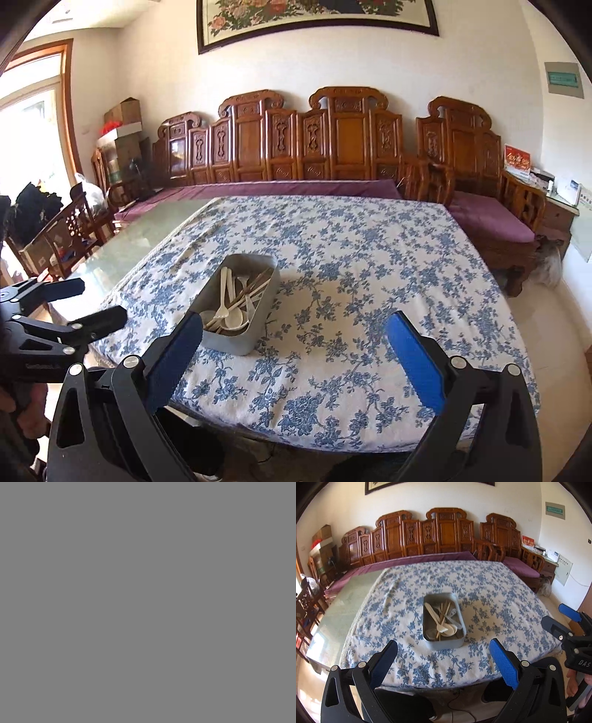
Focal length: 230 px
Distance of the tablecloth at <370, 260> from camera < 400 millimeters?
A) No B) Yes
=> A
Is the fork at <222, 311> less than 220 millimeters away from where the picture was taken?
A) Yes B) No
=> B
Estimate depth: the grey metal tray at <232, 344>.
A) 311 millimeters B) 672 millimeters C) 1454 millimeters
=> A
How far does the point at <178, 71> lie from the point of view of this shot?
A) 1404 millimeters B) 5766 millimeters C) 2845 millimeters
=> A
